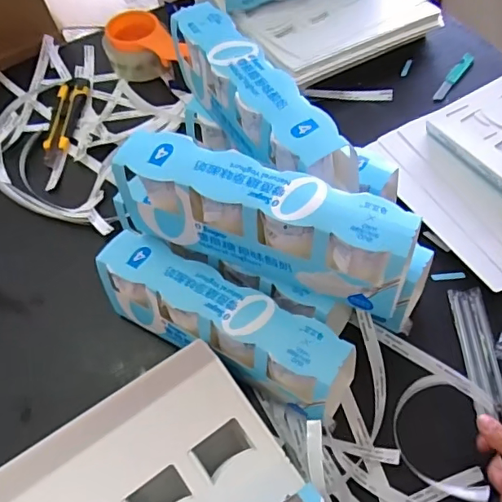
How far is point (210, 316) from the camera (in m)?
0.49
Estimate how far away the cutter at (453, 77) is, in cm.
79.1
